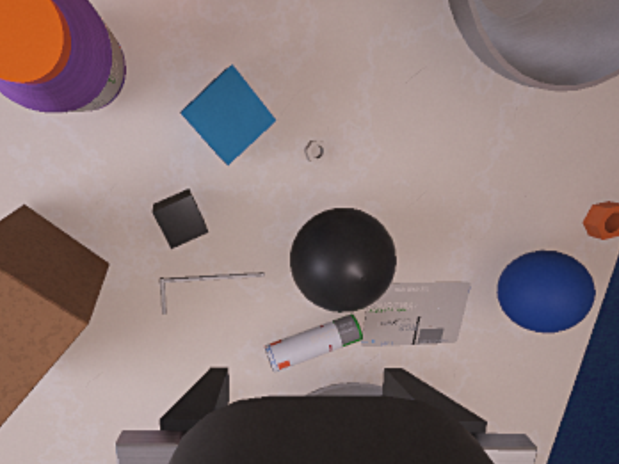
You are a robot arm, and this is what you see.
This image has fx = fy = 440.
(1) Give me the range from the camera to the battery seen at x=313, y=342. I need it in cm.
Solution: 31.2 centimeters
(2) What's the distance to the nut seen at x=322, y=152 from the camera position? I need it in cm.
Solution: 29.4 centimeters
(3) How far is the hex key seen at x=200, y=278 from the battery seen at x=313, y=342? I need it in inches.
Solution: 3.7 inches
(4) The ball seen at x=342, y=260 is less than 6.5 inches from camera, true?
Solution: no
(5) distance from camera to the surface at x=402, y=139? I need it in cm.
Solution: 31.4 centimeters
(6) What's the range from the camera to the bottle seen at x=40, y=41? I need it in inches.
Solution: 5.3 inches
